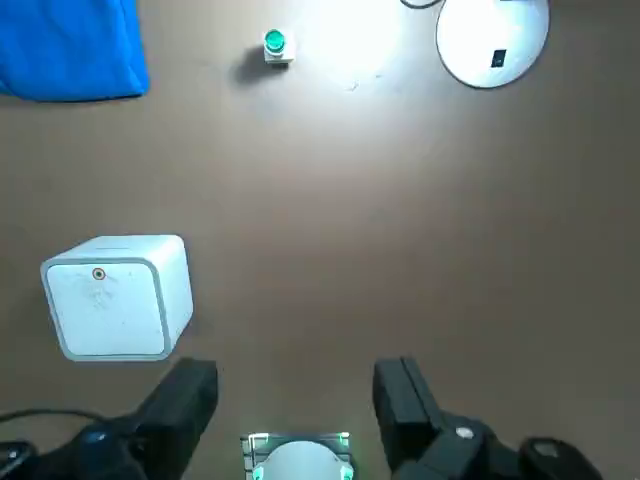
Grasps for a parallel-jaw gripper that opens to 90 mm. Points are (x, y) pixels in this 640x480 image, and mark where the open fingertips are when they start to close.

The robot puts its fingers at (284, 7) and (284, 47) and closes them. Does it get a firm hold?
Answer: No

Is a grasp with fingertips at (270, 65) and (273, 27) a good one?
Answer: Yes

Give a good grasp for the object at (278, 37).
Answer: [[277, 25], [279, 68]]

